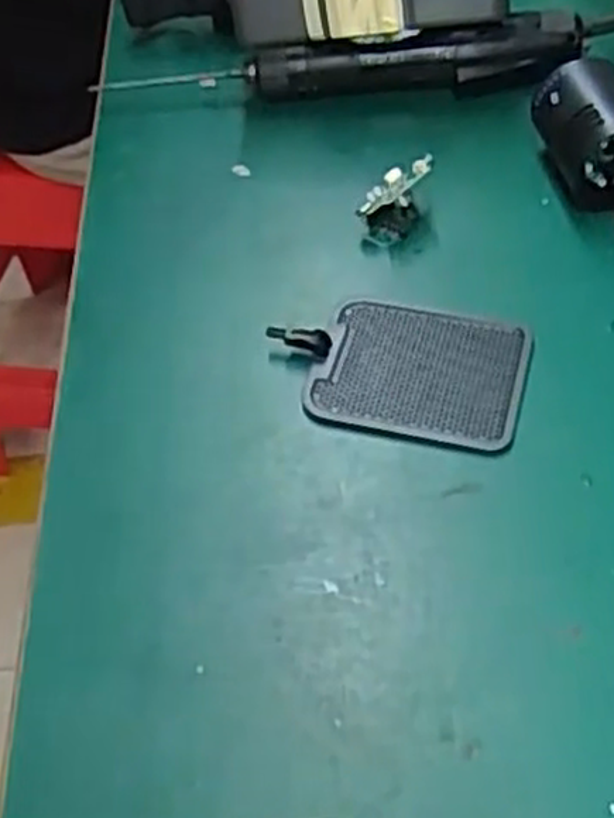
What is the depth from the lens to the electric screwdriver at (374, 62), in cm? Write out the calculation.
Edge pixels: (103, 94), (581, 24)
True size parallel to the image plane ≈ 29.1 cm
Size in the image = √((581 − 103)² + (94 − 24)²) = 483 px
Focal length ≈ 1050 px
Depth = focal length × true size ÷ size in the image = 1050 × 29.1 ÷ 483 = 63.3 cm
